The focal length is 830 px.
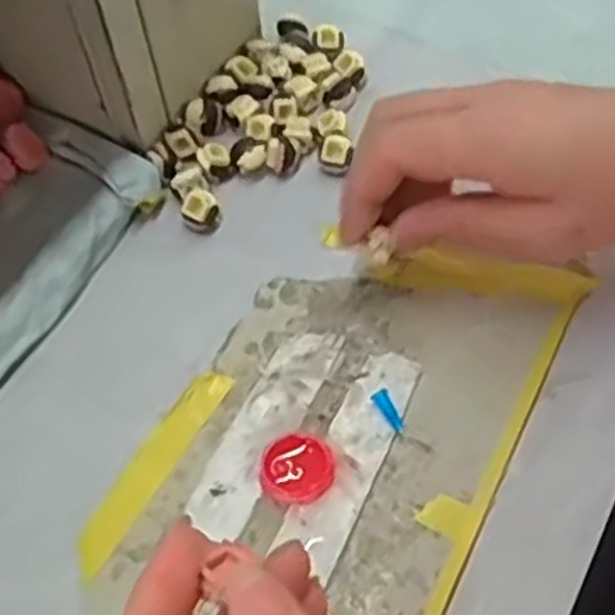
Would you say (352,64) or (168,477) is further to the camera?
(352,64)

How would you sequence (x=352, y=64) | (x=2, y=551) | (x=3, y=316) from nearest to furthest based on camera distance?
(x=2, y=551) → (x=3, y=316) → (x=352, y=64)

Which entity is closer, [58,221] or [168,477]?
[168,477]

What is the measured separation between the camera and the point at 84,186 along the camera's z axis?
37.5 centimetres

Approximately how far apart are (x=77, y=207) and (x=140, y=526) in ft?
0.472

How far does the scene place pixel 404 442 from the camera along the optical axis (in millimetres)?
313

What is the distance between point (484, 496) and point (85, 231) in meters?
0.200

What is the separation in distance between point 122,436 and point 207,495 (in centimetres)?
4.1

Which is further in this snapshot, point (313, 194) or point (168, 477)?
point (313, 194)

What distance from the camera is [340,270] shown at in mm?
361

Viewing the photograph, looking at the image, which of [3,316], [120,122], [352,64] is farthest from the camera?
[352,64]

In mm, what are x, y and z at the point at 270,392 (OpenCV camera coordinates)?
(-14, 34, 327)

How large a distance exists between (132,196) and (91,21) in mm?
73

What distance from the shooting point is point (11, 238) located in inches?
14.29

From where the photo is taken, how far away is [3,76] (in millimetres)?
393

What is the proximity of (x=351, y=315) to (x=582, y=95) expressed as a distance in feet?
0.404

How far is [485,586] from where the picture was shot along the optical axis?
282mm

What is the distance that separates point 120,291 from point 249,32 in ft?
0.523

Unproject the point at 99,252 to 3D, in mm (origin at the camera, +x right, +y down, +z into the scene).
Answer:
(-89, -23, 369)

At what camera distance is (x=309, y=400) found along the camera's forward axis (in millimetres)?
325

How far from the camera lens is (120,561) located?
0.967ft

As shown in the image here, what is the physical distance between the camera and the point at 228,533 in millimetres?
297

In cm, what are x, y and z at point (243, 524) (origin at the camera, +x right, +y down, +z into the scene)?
(-2.3, 7.9, 29.9)
